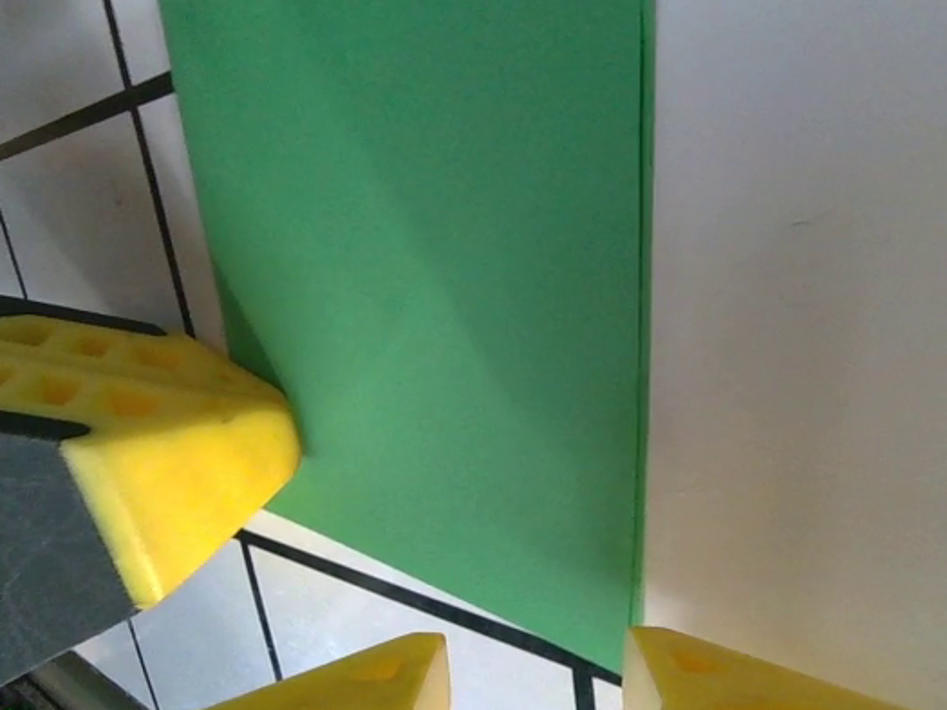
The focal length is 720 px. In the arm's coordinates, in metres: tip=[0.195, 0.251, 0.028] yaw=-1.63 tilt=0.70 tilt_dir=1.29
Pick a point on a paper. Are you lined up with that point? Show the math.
Paper: at (429, 270)
Spot straight below the gripper: (605, 608)
Error right in the image ≈ -0.030 m
Error up in the image ≈ 0.047 m
Image right, in the arm's axes = (cos(yaw), sin(yaw)) = (cos(-1.63), sin(-1.63)) = (-0.059, -0.998)
Image up, in the arm's axes = (-sin(yaw), cos(yaw)) = (0.998, -0.059)
Move = error right × image right + error up × image up = -0.030 × (-0.059, -0.998) + 0.047 × (0.998, -0.059) = (0.049, 0.027) m
New position = tip + move = (0.195, 0.251) + (0.049, 0.027) = (0.244, 0.278) m
Distance to move = √(0.049² + 0.027²) = 0.056 m
Lined up (within 0.02 m)? 0.056 ≥ 0.02, so no
